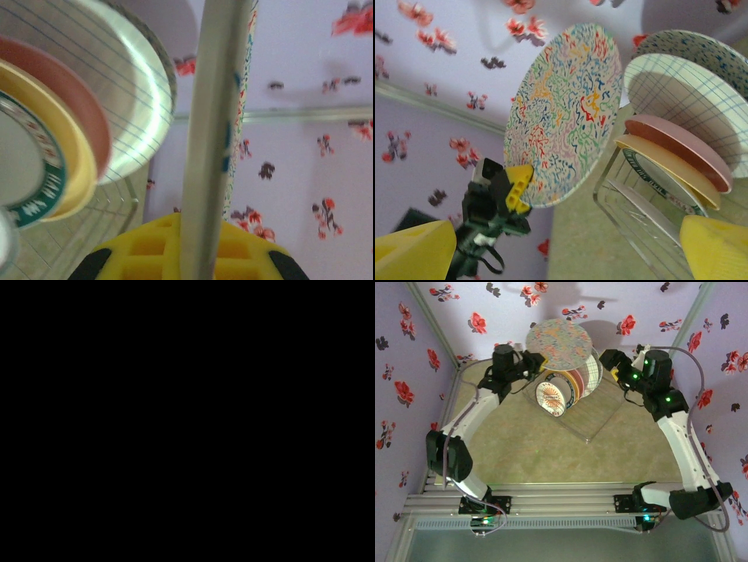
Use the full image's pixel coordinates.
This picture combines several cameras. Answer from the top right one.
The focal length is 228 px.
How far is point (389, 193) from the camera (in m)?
0.673
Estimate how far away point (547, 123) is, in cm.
31.9
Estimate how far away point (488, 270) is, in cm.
74.7
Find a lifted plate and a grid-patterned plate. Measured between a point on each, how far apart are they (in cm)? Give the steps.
Lifted plate: pixel (564, 111), depth ≈ 29.4 cm
Grid-patterned plate: pixel (689, 105), depth ≈ 34.1 cm
Offset in the image plane ≈ 19.1 cm
Depth offset = 34.1 − 29.4 = 4.7 cm
Distance = √(offset in the image plane² + depth offset²) = √(19.1² + 4.7²) = 19.7 cm
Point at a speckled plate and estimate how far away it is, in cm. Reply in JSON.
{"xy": [701, 49], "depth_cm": 29.0}
